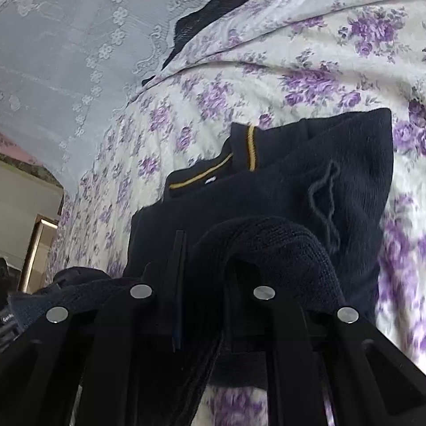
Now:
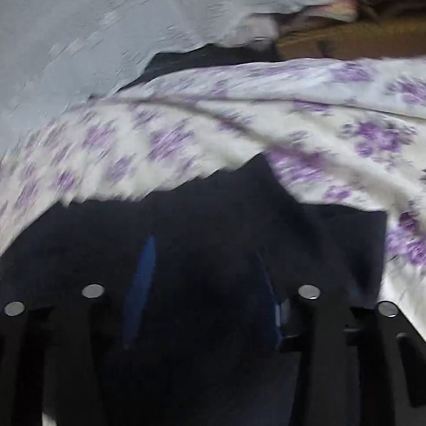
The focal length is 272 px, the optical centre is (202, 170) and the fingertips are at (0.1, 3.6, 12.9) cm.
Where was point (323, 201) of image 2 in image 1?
[336, 112]
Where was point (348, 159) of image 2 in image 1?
[351, 63]
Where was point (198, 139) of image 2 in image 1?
[233, 88]
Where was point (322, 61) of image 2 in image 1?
out of view
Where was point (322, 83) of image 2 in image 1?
out of view
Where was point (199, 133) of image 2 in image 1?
[232, 82]
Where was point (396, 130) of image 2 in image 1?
[386, 17]
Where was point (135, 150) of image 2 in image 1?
[191, 116]
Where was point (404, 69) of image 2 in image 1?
out of view
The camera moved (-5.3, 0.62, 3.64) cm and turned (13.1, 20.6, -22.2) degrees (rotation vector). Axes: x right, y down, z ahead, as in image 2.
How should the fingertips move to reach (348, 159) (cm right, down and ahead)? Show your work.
Match in image 1: (351, 63)
Lens distortion: too large to triangulate
Estimated depth ≈ 19.1 cm
Right of the camera ≈ 11.4 cm
Down from the camera ≈ -0.9 cm
Offset = (right, down, depth) - fingertips = (11.4, -0.9, 19.1) - (0.1, 3.6, 12.9) = (11.3, -4.5, 6.2) cm
Between the fingers? no
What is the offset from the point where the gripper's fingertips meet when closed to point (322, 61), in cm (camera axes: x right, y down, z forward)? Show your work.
Match in image 1: out of view, so can't triangulate
Estimated depth ≈ 28.4 cm
Right of the camera ≈ 14.4 cm
Down from the camera ≈ -13.1 cm
Offset = (right, down, depth) - fingertips = (14.4, -13.1, 28.4) - (0.1, 3.6, 12.9) = (14.3, -16.7, 15.5) cm
Between the fingers? no
